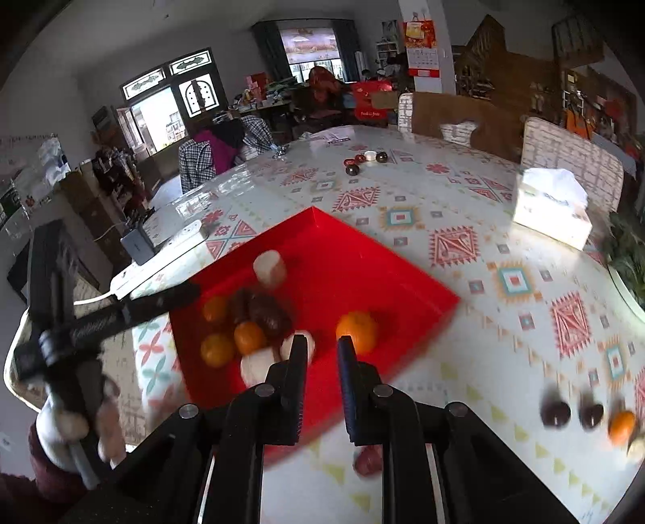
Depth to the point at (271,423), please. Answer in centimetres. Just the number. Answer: 6.9
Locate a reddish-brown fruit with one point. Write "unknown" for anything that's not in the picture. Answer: (368,462)
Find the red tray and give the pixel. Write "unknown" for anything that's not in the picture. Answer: (403,278)
